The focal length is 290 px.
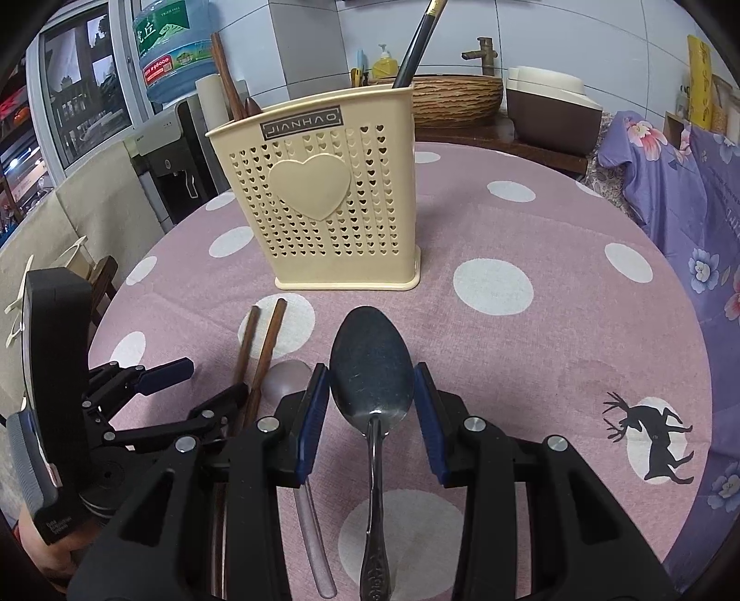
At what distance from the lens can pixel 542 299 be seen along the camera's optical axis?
0.678ft

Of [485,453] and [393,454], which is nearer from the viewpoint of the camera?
[485,453]

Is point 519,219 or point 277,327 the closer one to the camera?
point 277,327

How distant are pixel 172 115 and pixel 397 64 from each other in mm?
787

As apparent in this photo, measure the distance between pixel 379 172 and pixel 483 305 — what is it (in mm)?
127

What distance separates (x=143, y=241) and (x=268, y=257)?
92.9 cm

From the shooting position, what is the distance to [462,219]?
0.302m

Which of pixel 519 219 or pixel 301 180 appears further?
pixel 519 219

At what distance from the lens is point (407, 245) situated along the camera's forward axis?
0.681 feet

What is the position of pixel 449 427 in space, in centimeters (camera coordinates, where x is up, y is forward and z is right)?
(-3.9, 7.7, 2.4)

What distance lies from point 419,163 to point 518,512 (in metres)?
0.481

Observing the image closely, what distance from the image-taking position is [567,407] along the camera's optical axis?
14.2 centimetres

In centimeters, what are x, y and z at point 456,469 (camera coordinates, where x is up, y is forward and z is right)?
(-4.5, 6.3, 2.2)

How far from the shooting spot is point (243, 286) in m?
0.272

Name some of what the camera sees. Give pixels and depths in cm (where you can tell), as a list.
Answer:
- translucent plastic spoon (287, 374): 19.1 cm
- metal spoon (372, 364): 11.5 cm
- side counter (549, 156): 48.0 cm
- cream perforated utensil holder (333, 193): 17.9 cm
- purple floral sofa (685, 186)

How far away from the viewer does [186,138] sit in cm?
55.5

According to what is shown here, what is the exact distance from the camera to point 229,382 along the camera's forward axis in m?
0.193

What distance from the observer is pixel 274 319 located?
0.227 m
